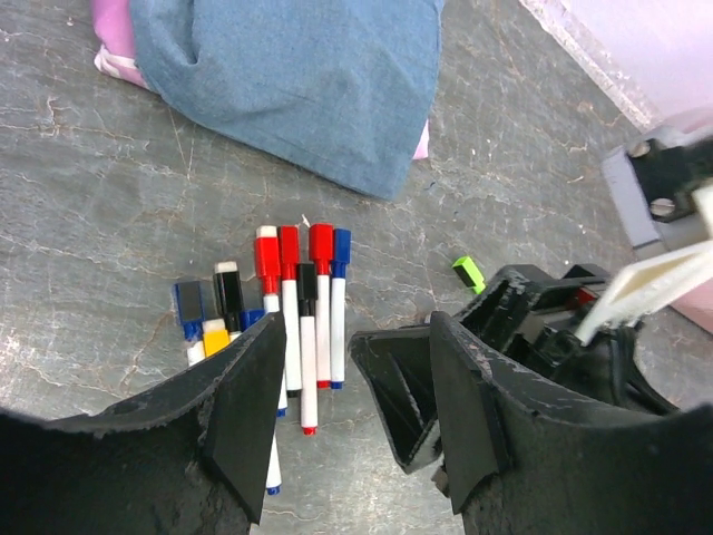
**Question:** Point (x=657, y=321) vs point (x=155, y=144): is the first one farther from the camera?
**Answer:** yes

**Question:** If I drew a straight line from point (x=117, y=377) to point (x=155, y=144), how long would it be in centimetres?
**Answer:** 13.1

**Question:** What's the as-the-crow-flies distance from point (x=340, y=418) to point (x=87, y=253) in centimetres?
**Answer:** 17.5

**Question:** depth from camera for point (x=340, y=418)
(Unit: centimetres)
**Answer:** 28.0

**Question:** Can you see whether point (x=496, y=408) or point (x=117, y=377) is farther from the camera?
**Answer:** point (x=117, y=377)

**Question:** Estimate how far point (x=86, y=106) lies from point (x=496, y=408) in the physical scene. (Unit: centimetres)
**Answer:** 26.1

